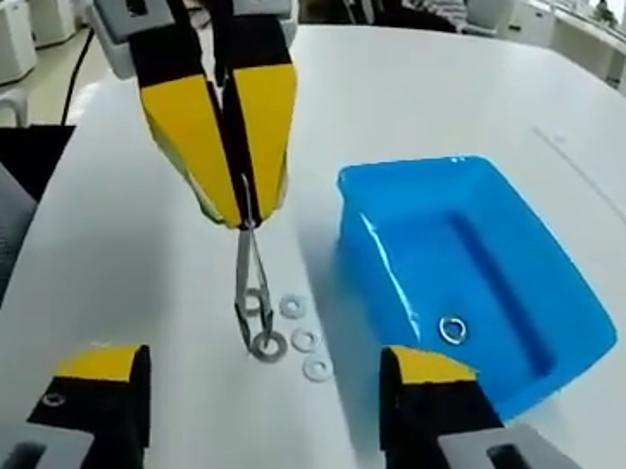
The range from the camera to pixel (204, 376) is 0.175 m.
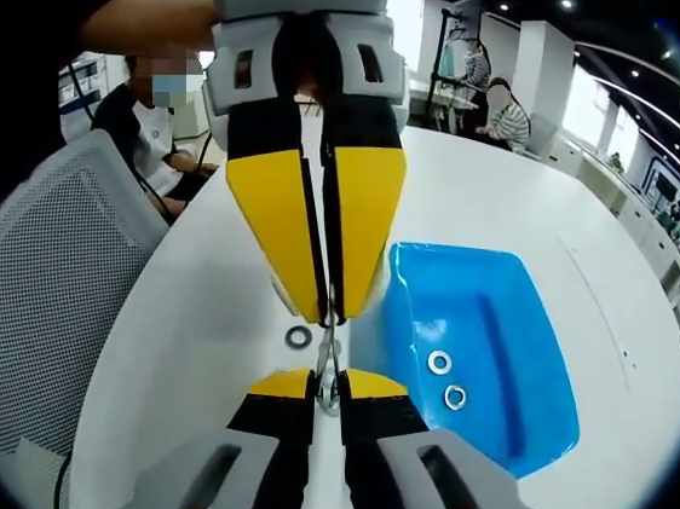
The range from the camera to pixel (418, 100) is 1.914 m.
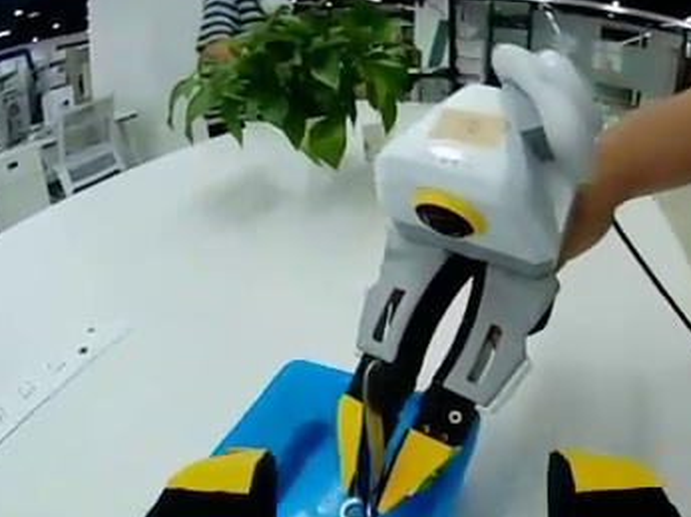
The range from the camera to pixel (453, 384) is 0.168 m.
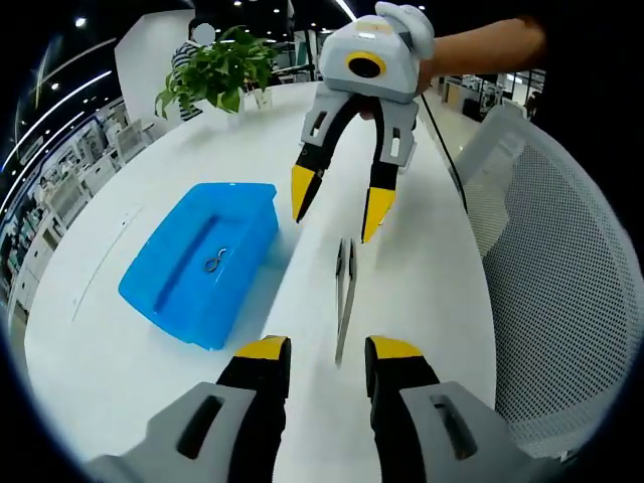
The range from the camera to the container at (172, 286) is 0.187 m.
